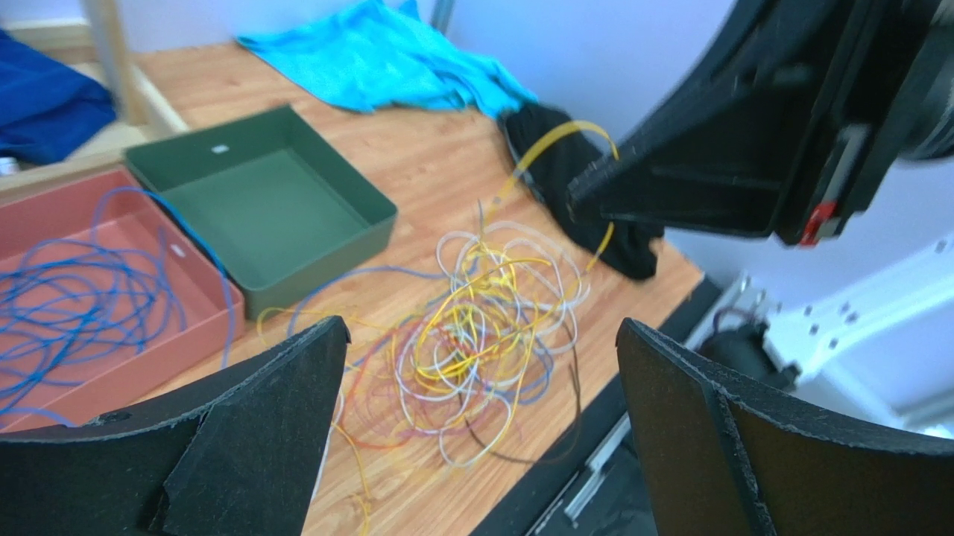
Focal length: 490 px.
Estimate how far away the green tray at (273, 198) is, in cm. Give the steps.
True size ~ 20.9 cm
Edge pixels: (214, 127), (334, 277)
Apparent size = sqrt((334 - 214)**2 + (277 - 127)**2) = 192 px
Distance from the camera = focal length * true size / apparent size = 490 * 20.9 / 192 = 53.3 cm
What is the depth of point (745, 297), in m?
0.74
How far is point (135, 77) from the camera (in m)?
0.51
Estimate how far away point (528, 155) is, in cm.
70.8
